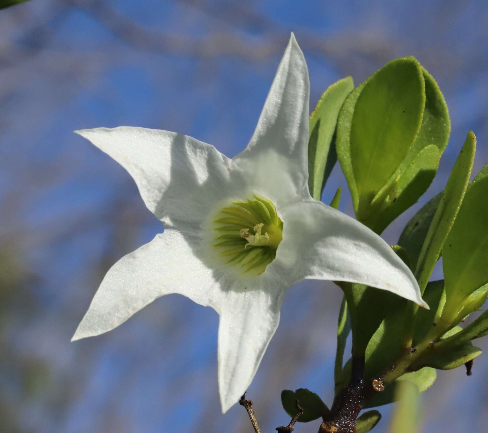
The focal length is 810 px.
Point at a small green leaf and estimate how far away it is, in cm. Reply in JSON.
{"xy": [446, 211], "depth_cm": 9.3}
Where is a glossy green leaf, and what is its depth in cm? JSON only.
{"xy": [415, 161], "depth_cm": 10.2}
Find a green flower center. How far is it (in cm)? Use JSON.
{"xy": [248, 235], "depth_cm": 11.8}
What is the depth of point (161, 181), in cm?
9.9
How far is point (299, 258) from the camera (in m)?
0.095
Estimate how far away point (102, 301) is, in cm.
9.1
